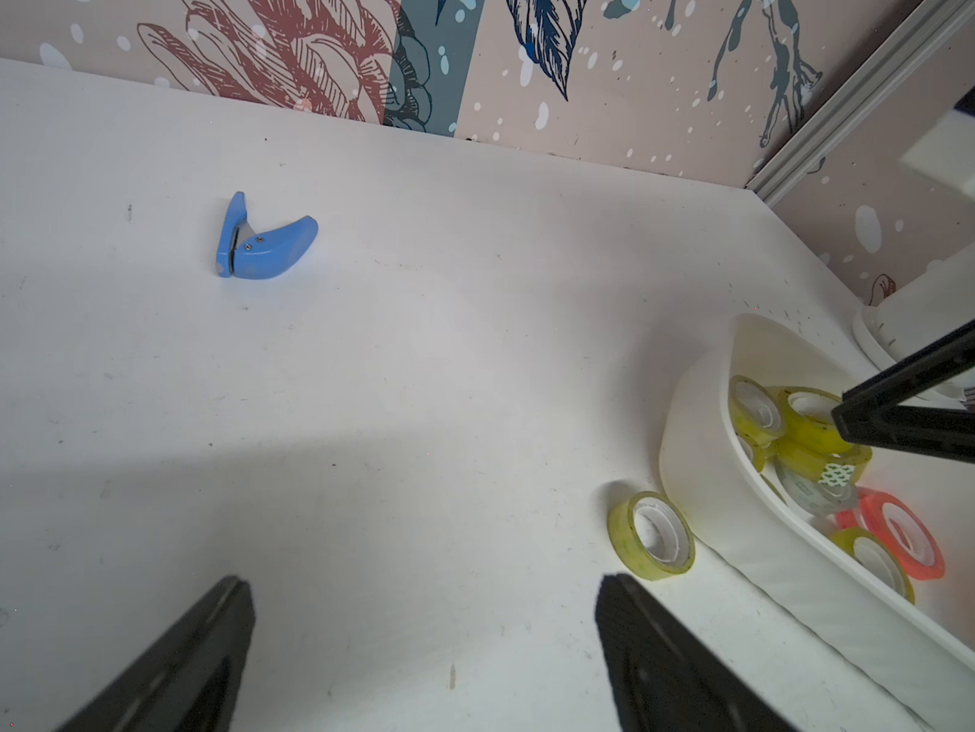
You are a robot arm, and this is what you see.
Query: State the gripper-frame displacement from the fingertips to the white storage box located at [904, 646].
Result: 0.233 m right; 0.120 m down; 0.056 m forward
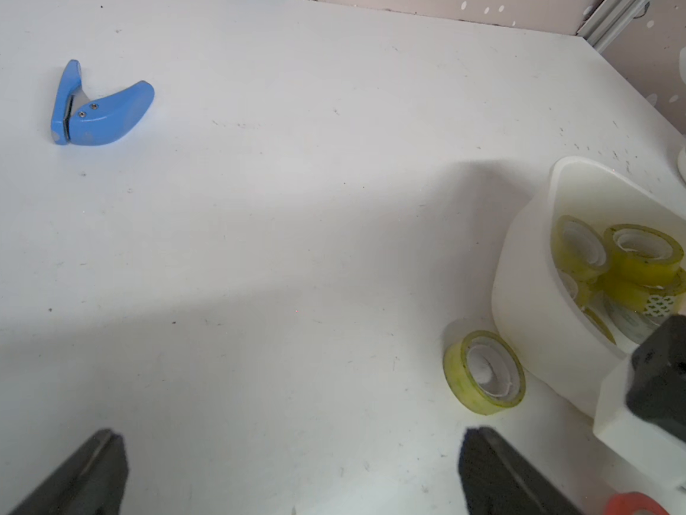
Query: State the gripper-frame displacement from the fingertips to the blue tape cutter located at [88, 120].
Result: 0.124 m left; 0.029 m up; 0.174 m forward
